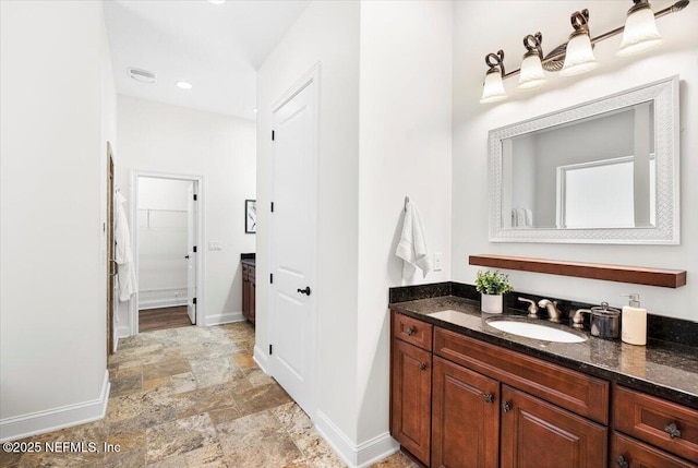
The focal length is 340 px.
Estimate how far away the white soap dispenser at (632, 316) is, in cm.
135.1
